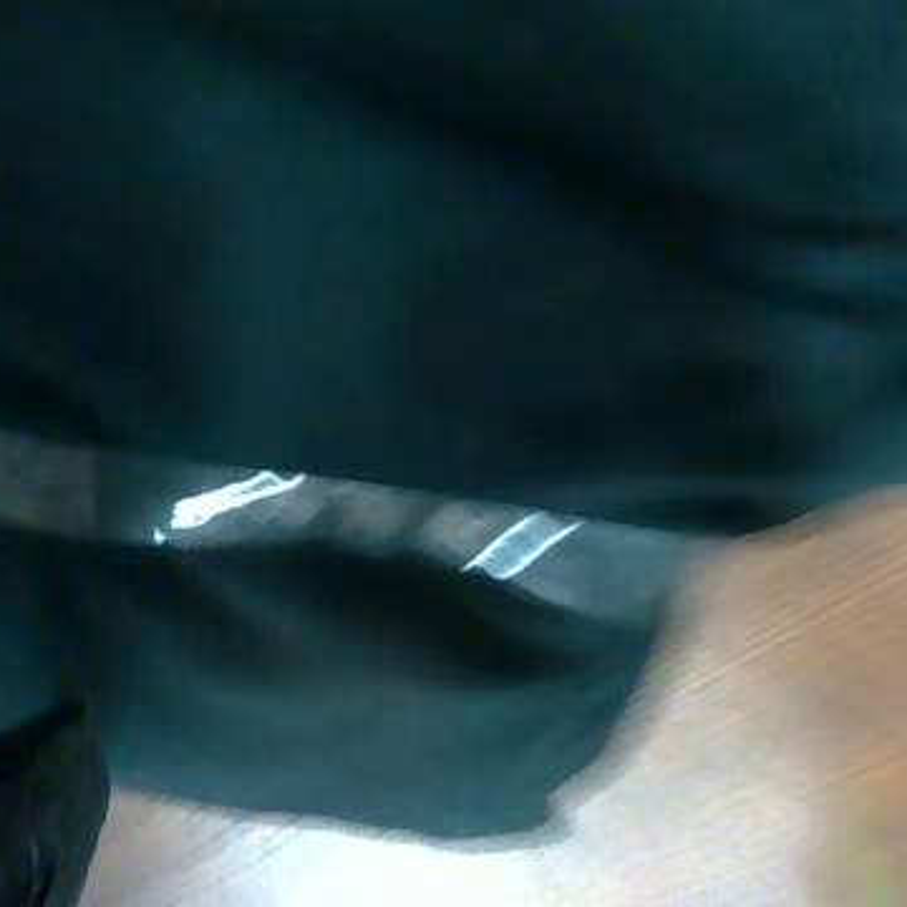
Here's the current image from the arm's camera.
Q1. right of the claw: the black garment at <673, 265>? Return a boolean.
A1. True

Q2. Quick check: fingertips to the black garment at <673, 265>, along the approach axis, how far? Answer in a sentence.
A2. The forward distance from the fingertips along the gripper's pointing direction to the black garment at <673, 265> is 3.7 cm.

